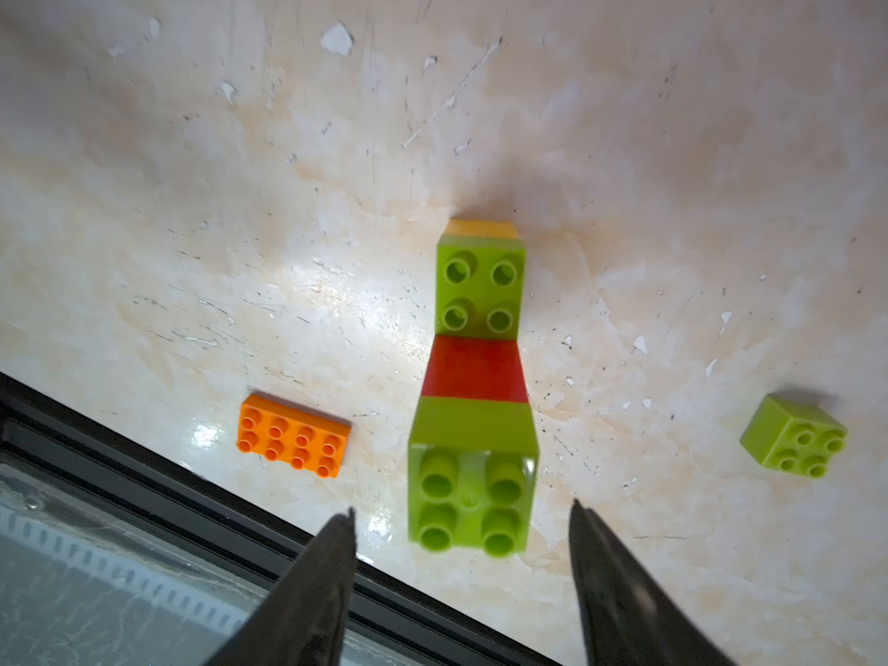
(1) In this wrist-cam shot, is the small lime green square brick @ (793,436) on the left or the right side of the fingers?
Solution: Right.
(2) fingers to the top lime green square brick @ (472,495) how far
I need it in millimetres.
Solution: About 12mm straight-line.
(3) In the approach direction, what's the distance between the fingertips and the small lime green square brick @ (793,436), in millimetres?
Solution: The small lime green square brick @ (793,436): 85mm.
